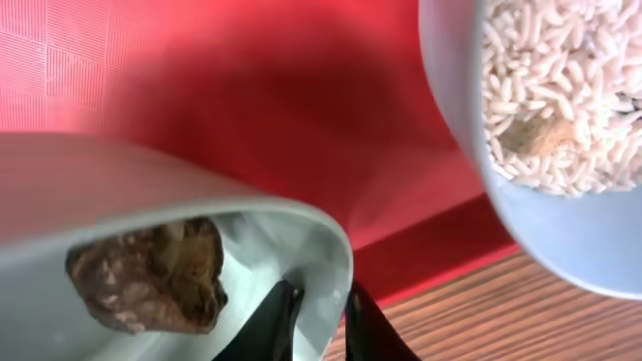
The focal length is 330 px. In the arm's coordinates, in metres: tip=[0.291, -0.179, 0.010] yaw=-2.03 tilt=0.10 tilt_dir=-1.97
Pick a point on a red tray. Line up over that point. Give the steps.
Red tray: at (271, 88)
Where the gripper would land: (318, 296)
Offset right in the image ≈ -0.011 m
Offset up in the image ≈ 0.056 m
Image right, in the arm's axes = (cos(yaw), sin(yaw)) = (cos(-2.03), sin(-2.03)) = (-0.443, -0.896)
Image up, in the arm's axes = (-sin(yaw), cos(yaw)) = (0.896, -0.443)
Move = offset right × image right + offset up × image up = -0.011 × (-0.443, -0.896) + 0.056 × (0.896, -0.443) = (0.055, -0.015) m
New position = tip + move = (0.291, -0.179) + (0.055, -0.015) = (0.346, -0.194) m
Distance to move = √(0.055² + (-0.015)²) = 0.057 m
Lined up already (within 0.02 m)? 0.057 ≥ 0.02, so no
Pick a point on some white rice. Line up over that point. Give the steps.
White rice: at (563, 45)
Where the gripper would land: (318, 296)
Offset right in the image ≈ 0.054 m
Offset up in the image ≈ 0.068 m
Image right, in the arm's axes = (cos(yaw), sin(yaw)) = (cos(-2.03), sin(-2.03)) = (-0.443, -0.896)
Image up, in the arm's axes = (-sin(yaw), cos(yaw)) = (0.896, -0.443)
Move = offset right × image right + offset up × image up = 0.054 × (-0.443, -0.896) + 0.068 × (0.896, -0.443) = (0.037, -0.079) m
New position = tip + move = (0.291, -0.179) + (0.037, -0.079) = (0.328, -0.258) m
Distance to move = √(0.037² + (-0.079)²) = 0.087 m
Lined up already (within 0.02 m)? 0.087 ≥ 0.02, so no
